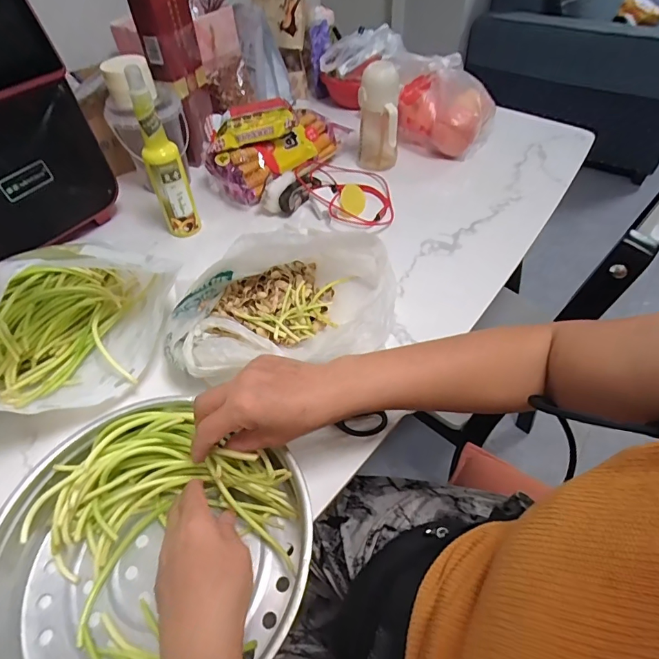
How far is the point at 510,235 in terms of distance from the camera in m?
0.690

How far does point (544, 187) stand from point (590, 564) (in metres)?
0.692

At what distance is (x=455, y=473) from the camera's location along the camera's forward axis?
2.390ft

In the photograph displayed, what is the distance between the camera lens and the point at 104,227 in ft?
2.432

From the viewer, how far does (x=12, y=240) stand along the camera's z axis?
0.635 meters

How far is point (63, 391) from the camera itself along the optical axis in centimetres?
48.1

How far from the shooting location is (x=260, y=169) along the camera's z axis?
2.444 ft

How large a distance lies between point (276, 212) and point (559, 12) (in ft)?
6.655

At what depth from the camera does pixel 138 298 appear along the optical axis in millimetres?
582

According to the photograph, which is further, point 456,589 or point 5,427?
point 5,427

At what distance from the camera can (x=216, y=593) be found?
0.878 ft

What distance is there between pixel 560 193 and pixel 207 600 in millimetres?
767

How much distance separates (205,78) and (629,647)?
3.098ft

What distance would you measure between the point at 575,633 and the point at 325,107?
108.7cm

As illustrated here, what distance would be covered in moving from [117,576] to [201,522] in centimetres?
14.6

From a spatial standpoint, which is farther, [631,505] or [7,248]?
[7,248]

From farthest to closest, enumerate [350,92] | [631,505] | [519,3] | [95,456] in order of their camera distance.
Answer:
1. [519,3]
2. [350,92]
3. [95,456]
4. [631,505]

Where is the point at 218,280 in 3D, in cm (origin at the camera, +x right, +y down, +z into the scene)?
(-14.0, -6.1, 54.8)

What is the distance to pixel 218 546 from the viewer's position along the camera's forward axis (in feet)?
0.959

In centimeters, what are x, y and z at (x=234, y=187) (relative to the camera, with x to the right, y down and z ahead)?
(-15.8, -23.6, 72.2)

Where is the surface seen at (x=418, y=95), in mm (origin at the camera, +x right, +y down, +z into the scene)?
(161, -426, 789)

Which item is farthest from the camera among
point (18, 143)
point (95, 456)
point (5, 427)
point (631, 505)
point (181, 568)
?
point (18, 143)

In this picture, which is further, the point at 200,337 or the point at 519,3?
the point at 519,3
